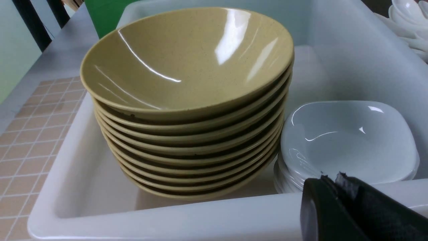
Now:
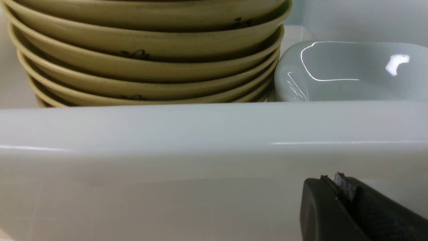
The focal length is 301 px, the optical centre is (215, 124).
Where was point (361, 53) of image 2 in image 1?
[342, 110]
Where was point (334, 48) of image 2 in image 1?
[322, 108]
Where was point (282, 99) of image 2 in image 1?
[284, 162]
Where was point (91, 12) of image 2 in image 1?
[164, 141]
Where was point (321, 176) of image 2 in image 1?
on the gripper
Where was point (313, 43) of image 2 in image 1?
[303, 105]
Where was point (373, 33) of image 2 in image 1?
[359, 73]
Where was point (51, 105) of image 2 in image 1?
[137, 180]
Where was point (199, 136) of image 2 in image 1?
[236, 221]
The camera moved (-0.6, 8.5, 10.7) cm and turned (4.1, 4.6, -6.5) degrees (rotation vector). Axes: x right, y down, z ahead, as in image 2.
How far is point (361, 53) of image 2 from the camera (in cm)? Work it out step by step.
Match in image 1: (342, 110)
Lens distortion: small
Without the rotation = (342, 110) rotated by (-4.1, -4.6, 6.5) degrees = (314, 144)
Disparity in y = 144 − 53 = 91 px
Pixels from centre = 144 − 124 = 20 px
Depth = (focal length × move down − pixels from centre × move ahead) / disparity = (301 × 8.5 − 20 × 10.7) / 91 = (2558.5 − 214) / 91 = 2344.5 / 91 = 25.8 cm
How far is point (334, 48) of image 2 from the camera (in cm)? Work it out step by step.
Match in image 1: (322, 108)
Lens distortion: small
Without the rotation = (322, 108) rotated by (-4.1, -4.6, 6.5) degrees = (295, 140)
Disparity in y = 140 − 48 = 92 px
Pixels from centre = 140 − 124 = 16 px
Depth = (focal length × move down − pixels from centre × move ahead) / disparity = (301 × 8.5 − 16 × 10.7) / 92 = (2558.5 − 171.2) / 92 = 2387.3 / 92 = 25.9 cm
